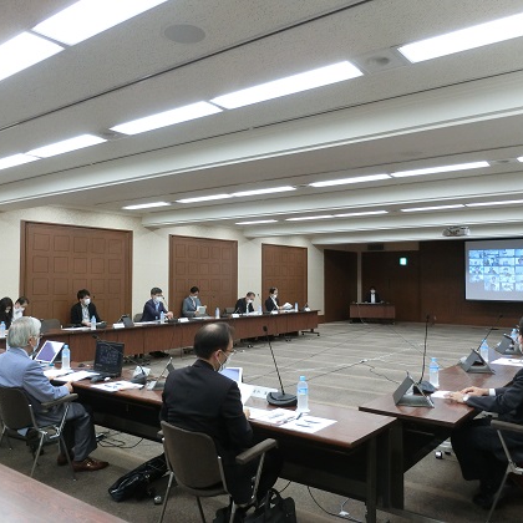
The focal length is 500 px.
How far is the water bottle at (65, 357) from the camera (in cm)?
475.0
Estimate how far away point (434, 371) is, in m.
3.83
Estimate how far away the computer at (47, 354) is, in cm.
508.5
